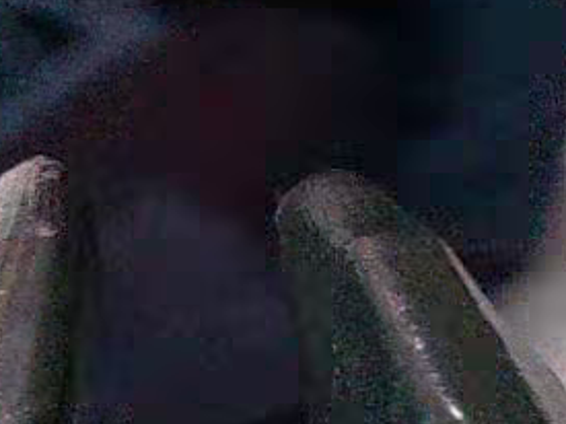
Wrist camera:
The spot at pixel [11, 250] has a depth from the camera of 2.8 in.
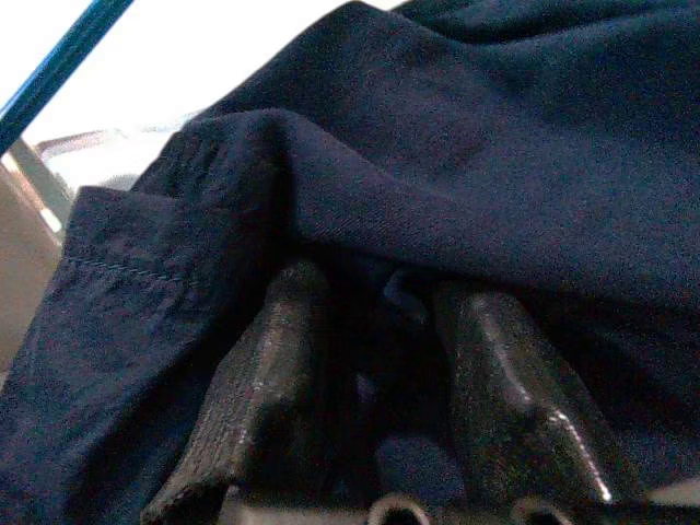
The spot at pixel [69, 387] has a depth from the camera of 3.2 in.
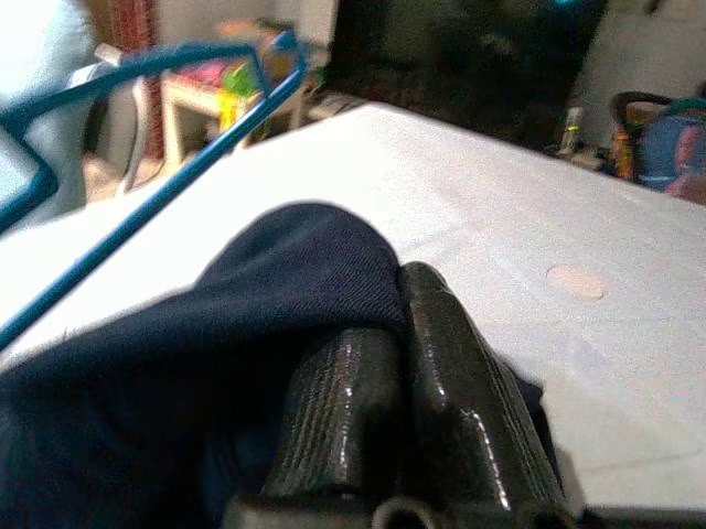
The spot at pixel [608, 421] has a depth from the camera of 9.3 in.
